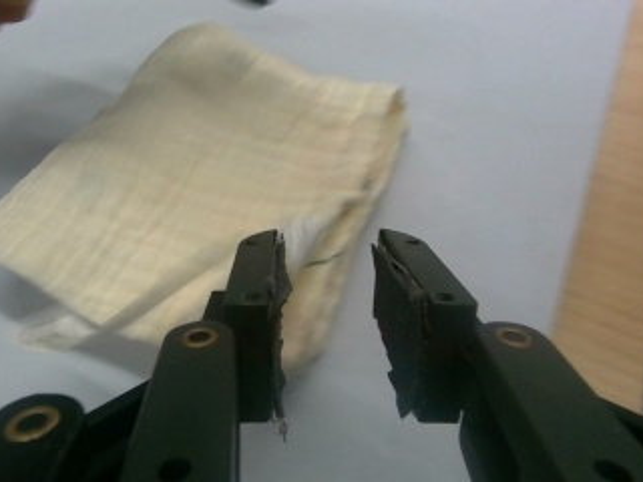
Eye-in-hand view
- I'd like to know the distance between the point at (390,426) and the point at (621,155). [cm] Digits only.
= 19.2
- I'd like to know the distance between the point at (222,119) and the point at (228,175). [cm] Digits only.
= 3.5
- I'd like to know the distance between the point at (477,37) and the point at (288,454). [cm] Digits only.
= 25.9
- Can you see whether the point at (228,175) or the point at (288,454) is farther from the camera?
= point at (228,175)
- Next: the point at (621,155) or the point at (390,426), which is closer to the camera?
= point at (390,426)
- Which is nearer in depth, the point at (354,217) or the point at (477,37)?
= point at (354,217)
